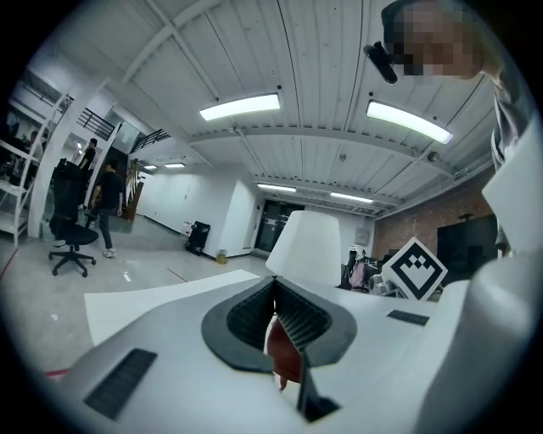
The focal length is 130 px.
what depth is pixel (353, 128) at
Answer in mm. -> Around 1592 millimeters
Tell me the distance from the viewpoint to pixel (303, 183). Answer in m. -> Around 3.689 meters
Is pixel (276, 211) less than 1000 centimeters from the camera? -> Yes
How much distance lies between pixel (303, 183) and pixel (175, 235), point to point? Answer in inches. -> Around 161.8 inches
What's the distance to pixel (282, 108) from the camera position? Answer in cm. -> Around 160.4 centimeters
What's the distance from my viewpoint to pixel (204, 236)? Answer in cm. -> Around 318.3 centimeters
